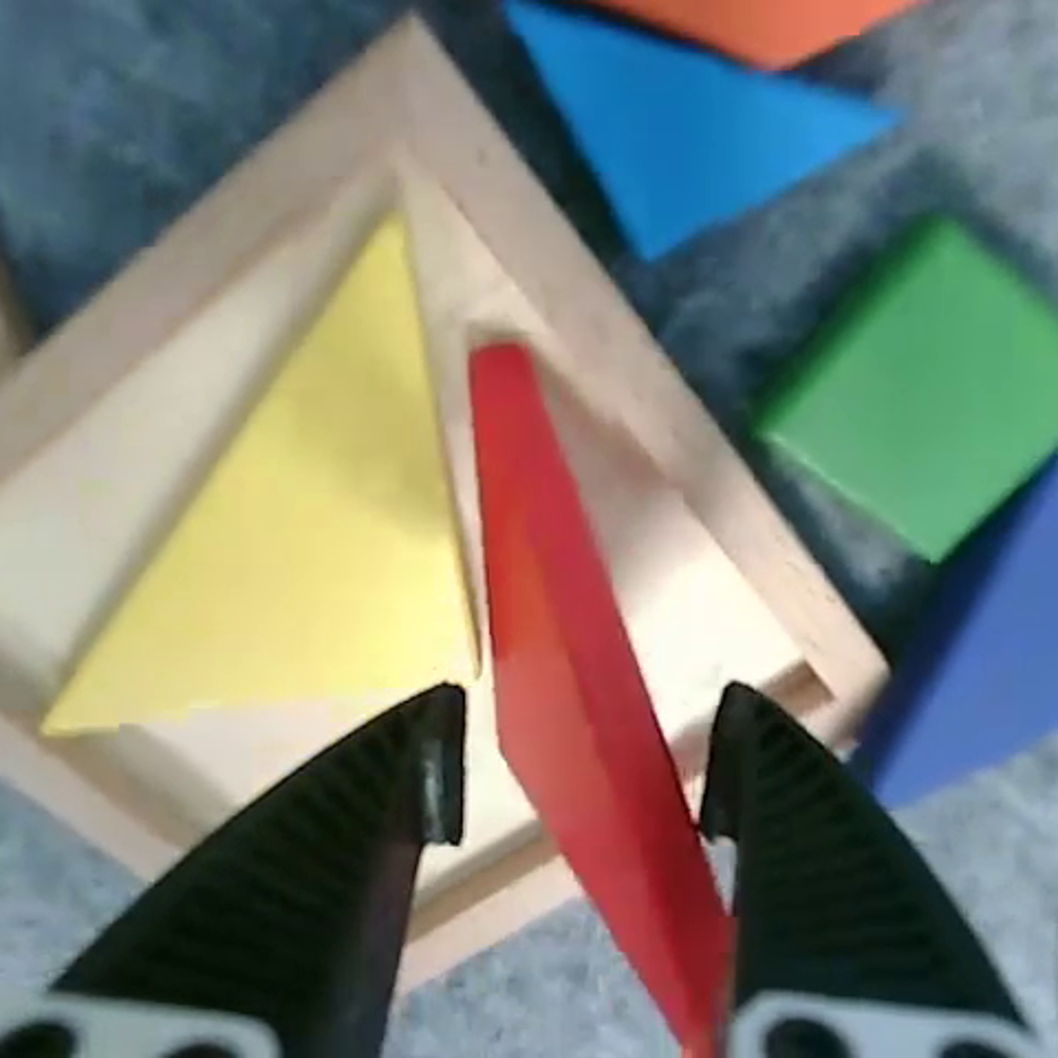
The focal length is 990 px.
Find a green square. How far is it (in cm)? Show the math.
Location: (935, 384)
Opposite edges: (836, 314), (1026, 478)
Span in the image = √((1026 − 836)² + (478 − 314)²) = 251 px
Actual span ≈ 3.5 cm
Depth = focal length × actual span ÷ span in the image = 990 × 3.5 ÷ 251 = 13.8 cm
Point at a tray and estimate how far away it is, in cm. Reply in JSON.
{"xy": [133, 333], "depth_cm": 12.3}
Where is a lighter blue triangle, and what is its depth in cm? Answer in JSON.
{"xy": [686, 120], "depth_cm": 11.6}
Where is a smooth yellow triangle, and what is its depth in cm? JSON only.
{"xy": [298, 532], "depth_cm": 14.2}
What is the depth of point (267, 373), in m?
0.133
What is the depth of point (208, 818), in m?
0.170
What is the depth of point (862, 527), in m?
0.149
